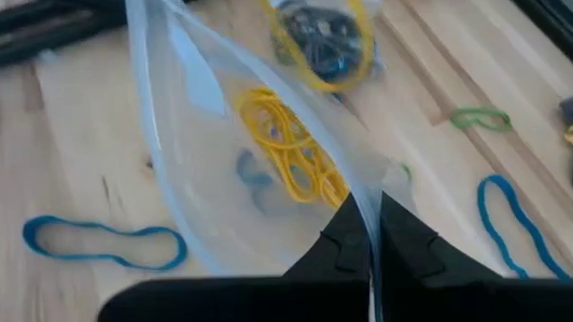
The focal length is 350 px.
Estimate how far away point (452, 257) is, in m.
0.066
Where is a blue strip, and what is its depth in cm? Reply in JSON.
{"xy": [39, 222], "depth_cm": 35.2}
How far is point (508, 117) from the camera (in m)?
0.431
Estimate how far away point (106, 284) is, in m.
0.337
